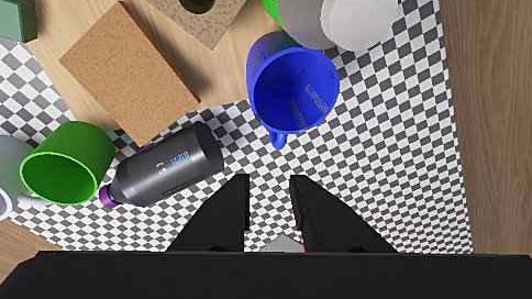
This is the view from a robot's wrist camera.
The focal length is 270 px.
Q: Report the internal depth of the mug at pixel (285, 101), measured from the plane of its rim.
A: 8.6cm
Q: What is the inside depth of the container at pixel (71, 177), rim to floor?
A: 6.1cm
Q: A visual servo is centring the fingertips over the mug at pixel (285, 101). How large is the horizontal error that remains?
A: 3.9cm
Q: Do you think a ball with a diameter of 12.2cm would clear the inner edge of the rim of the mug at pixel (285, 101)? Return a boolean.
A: false
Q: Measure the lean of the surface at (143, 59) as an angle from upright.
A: 78°
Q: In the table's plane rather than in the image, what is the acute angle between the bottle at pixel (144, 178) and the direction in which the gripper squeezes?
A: 28°
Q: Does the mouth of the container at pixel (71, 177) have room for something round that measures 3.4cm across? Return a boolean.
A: true
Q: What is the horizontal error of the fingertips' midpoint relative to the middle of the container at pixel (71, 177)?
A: 21.7cm
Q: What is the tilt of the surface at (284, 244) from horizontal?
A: 0°
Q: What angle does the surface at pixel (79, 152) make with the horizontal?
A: 90°
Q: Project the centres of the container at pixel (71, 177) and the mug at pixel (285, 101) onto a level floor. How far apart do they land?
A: 24.8cm
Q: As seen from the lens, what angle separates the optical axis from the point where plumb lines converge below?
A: 35°
